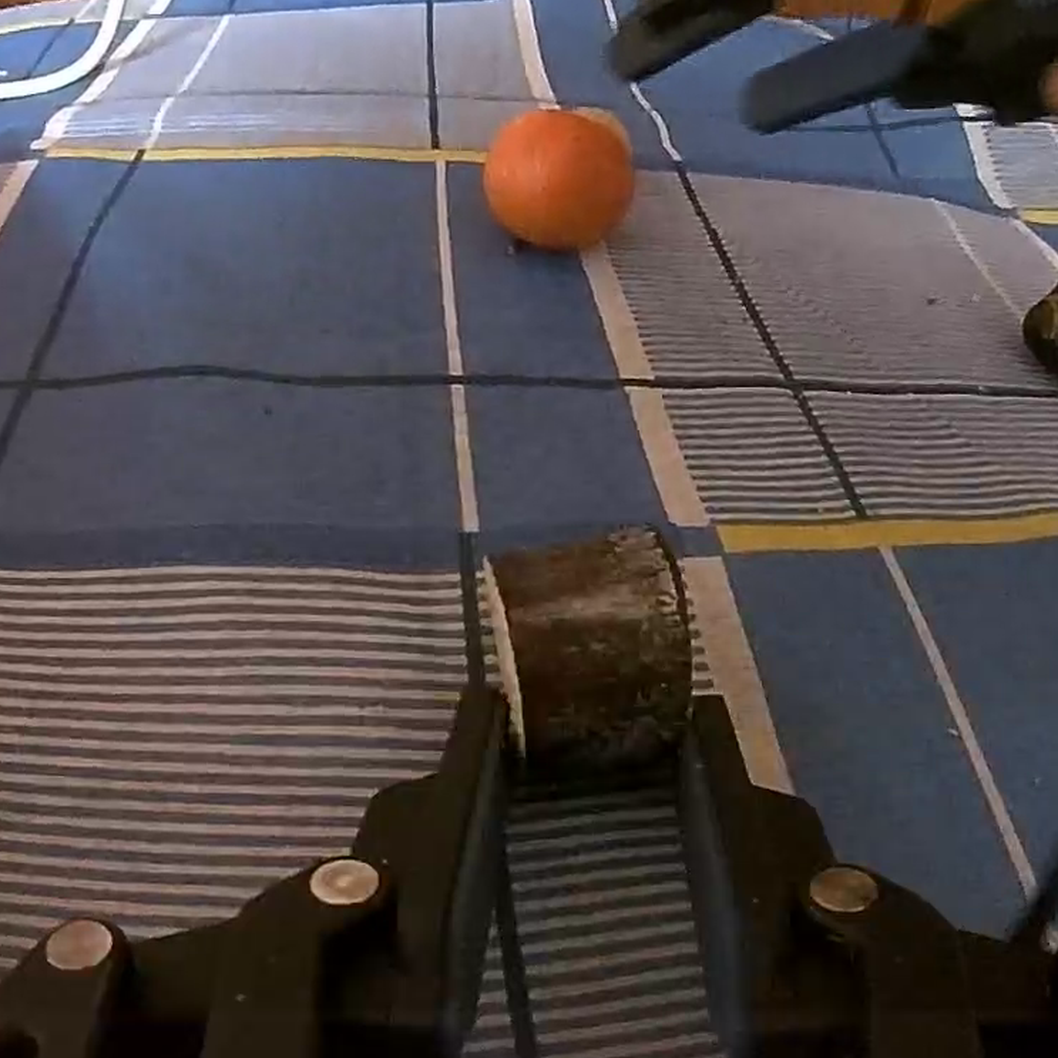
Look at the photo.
Operator: The dark brown cylinder at (594, 642) — how wide is it in reality?
Robot: ~0.9 inches
Operator: How far would I have to move to get from the dark brown cylinder at (594, 642) to the orange at (557, 178) in a straight line?
Robot: ~5.4 inches
Operator: How broad is the orange at (557, 178)?
Robot: ~1.5 inches
